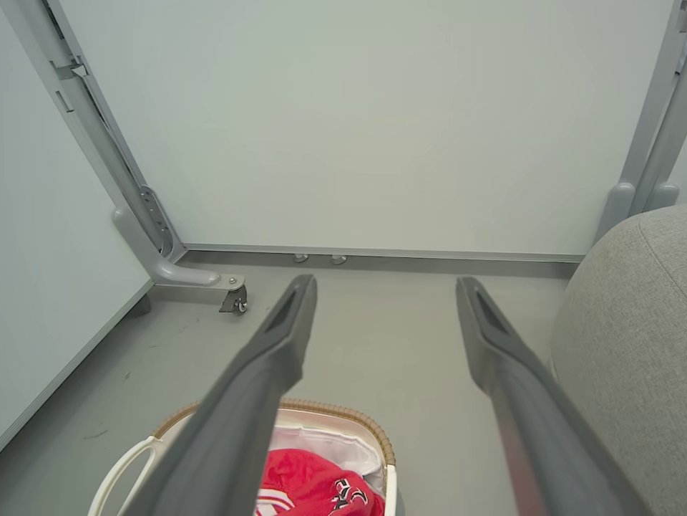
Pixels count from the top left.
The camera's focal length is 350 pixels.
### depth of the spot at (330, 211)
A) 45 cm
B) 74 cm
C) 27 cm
B

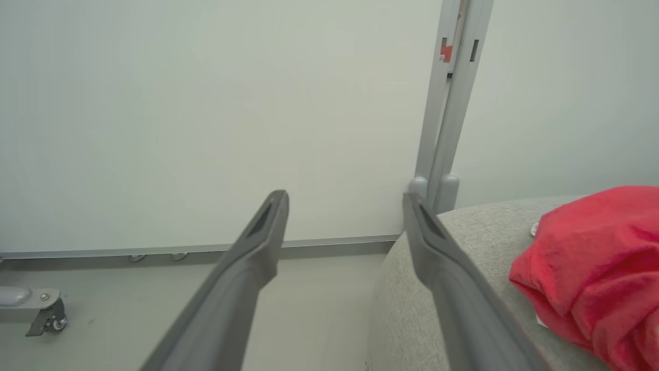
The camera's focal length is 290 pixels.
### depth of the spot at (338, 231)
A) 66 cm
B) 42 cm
A

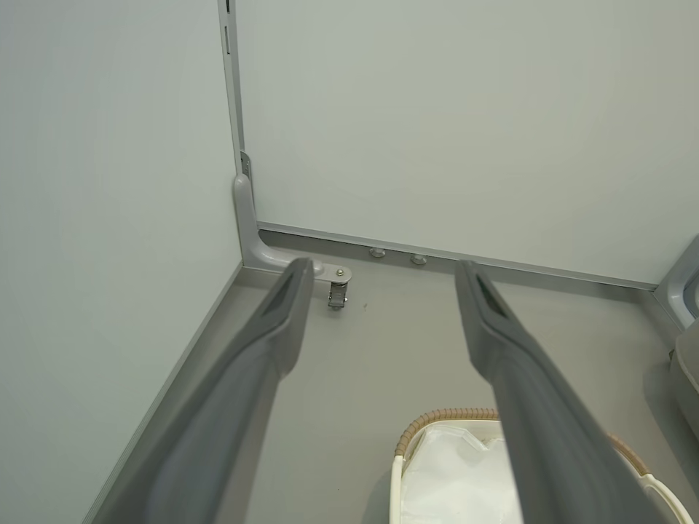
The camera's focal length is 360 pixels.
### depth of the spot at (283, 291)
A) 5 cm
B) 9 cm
B

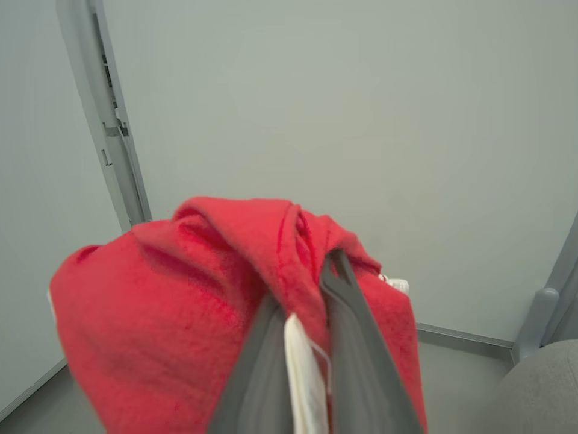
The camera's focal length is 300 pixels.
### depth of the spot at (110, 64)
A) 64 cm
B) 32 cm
A

